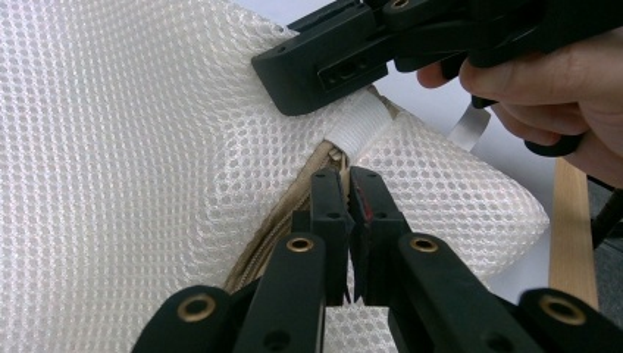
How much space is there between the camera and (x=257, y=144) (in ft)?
0.50

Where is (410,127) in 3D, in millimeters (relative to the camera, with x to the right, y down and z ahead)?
(50, -25, 162)

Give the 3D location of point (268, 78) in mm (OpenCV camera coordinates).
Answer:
(-18, -41, 132)

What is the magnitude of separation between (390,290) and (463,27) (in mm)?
90

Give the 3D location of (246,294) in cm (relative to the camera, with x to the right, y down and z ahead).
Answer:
(-1.4, 2.5, 6.7)

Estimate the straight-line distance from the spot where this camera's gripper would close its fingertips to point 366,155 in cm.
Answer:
4.9

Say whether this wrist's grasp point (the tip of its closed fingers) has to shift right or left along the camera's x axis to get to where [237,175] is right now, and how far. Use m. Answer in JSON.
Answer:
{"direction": "left", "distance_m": 0.045}

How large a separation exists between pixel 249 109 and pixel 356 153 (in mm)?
55

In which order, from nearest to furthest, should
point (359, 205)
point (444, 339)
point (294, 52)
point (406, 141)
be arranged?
point (444, 339), point (359, 205), point (294, 52), point (406, 141)

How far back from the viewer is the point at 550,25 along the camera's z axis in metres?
0.10

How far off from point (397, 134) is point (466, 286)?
11.0 centimetres

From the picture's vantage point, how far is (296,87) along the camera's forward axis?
0.13 meters

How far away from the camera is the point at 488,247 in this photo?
155mm

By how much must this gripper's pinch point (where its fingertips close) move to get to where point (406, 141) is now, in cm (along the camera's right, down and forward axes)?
(3.8, -2.5, 4.5)

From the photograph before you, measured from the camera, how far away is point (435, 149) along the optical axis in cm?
16.0

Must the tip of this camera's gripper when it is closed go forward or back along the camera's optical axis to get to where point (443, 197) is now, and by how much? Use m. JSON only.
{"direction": "forward", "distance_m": 0.041}

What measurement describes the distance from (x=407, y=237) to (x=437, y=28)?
0.259ft

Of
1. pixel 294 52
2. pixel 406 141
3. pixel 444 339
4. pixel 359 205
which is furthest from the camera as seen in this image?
pixel 406 141

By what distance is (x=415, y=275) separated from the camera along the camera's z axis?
6.2cm

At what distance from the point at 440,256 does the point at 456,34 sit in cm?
8.3

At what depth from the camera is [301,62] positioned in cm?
12.4

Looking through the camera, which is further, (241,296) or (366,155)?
(366,155)

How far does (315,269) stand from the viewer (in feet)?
0.21

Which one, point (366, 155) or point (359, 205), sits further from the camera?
point (366, 155)

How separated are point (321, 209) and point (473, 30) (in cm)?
8.1

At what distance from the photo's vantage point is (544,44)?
10.5 centimetres

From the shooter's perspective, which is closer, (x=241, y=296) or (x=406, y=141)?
(x=241, y=296)
